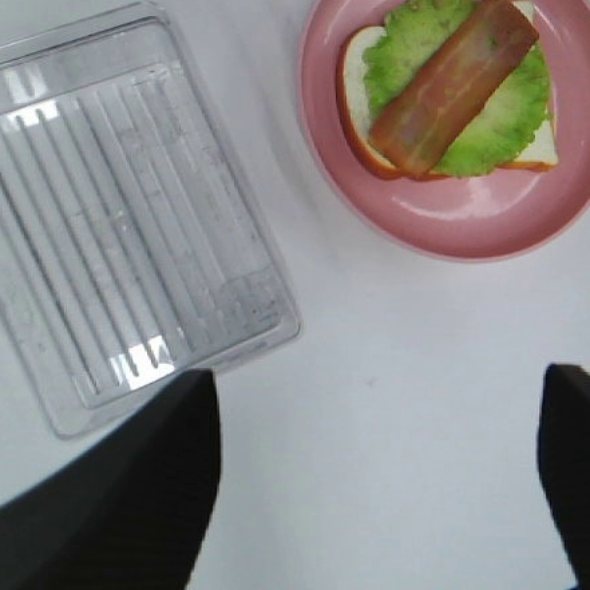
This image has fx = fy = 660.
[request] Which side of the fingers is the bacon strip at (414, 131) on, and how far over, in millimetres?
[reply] 26mm to the right
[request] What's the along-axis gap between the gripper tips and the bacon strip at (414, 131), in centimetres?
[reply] About 28.2cm
